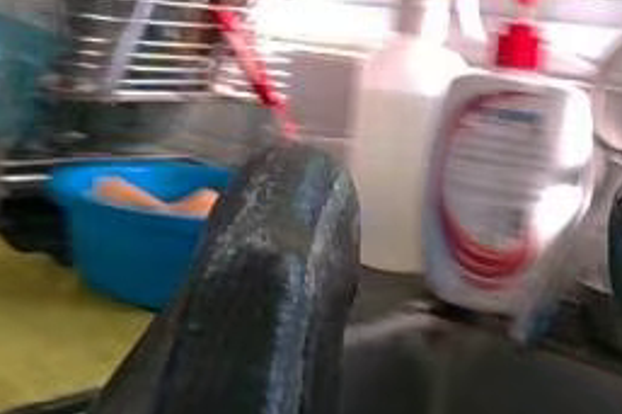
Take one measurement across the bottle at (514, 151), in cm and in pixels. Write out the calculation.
Real size: about 15.3 cm
Edges: (477, 311), (541, 40)
Size in pixels = sqrt((541 - 477)^2 + (311 - 40)^2) = 278 px
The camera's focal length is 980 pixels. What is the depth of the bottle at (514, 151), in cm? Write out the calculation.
Depth = focal length * real size / size in pixels = 980 * 15.3 / 278 = 53.9 cm
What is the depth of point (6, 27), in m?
0.620
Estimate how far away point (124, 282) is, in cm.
46.7
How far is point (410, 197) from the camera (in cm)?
58.6
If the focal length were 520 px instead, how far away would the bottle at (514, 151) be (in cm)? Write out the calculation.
Depth = focal length * real size / size in pixels = 520 * 15.3 / 278 = 28.6 cm
